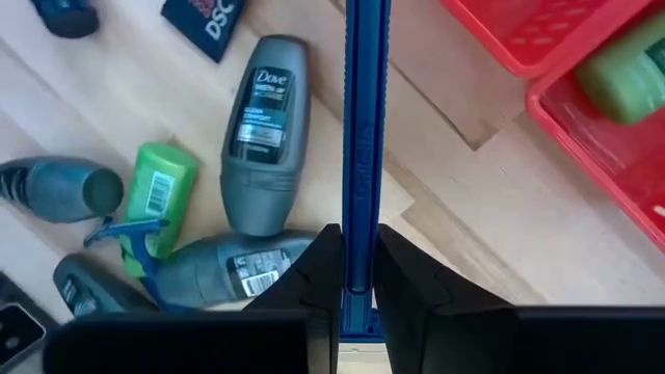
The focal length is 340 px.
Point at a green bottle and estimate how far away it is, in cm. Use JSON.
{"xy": [619, 74], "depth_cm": 14.5}
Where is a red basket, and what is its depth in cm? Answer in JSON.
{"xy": [617, 151], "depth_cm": 17.6}
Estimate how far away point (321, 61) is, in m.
0.20
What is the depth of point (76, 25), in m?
0.20
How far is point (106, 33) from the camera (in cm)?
22.1
